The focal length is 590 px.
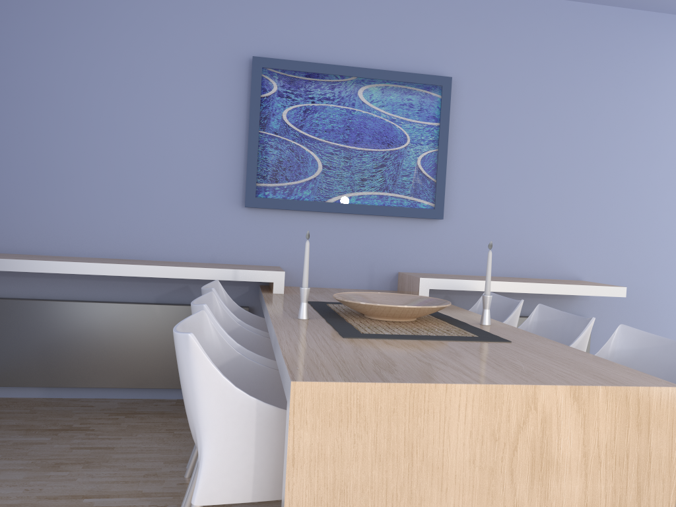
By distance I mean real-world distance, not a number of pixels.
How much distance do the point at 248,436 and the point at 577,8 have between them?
369 cm

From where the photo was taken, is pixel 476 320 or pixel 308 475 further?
pixel 476 320

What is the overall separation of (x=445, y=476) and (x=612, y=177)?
3236 mm

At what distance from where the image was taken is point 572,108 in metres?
3.92

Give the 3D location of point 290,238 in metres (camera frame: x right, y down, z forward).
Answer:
(-0.29, -0.09, 3.65)

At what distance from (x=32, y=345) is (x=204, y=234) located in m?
1.15

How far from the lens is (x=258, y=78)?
351 cm

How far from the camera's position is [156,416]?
3235 millimetres

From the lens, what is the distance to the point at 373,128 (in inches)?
143

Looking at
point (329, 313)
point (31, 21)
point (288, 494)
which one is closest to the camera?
point (288, 494)

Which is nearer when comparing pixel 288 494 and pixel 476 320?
pixel 288 494

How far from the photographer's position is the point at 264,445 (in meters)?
1.48

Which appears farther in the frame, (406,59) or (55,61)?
(406,59)

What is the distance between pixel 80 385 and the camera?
3405 millimetres

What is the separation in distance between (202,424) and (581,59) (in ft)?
11.8

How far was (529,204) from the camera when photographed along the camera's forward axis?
3900 mm

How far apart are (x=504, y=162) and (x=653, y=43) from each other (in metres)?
1.36

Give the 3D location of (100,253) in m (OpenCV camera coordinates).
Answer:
(-1.41, 0.00, 3.47)

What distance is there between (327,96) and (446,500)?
106 inches

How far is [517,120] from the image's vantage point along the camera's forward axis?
152 inches

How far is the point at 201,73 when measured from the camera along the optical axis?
3.52 metres

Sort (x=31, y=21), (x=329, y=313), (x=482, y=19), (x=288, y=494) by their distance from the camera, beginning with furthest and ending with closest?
(x=482, y=19), (x=31, y=21), (x=329, y=313), (x=288, y=494)

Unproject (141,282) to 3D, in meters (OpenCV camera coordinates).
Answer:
(-1.18, 0.18, 3.51)
